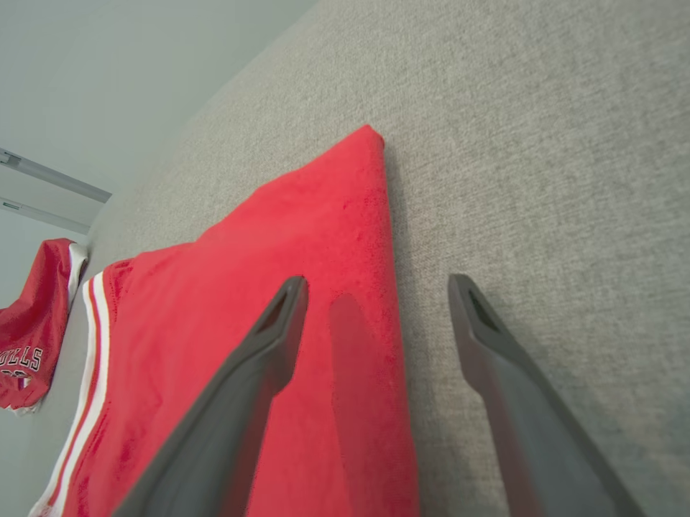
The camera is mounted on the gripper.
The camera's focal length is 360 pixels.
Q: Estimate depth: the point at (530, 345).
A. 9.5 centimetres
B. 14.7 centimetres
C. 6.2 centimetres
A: A
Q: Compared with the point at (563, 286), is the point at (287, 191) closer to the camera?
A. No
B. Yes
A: A
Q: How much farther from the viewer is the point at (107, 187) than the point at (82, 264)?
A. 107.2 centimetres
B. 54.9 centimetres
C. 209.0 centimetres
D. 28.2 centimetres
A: B
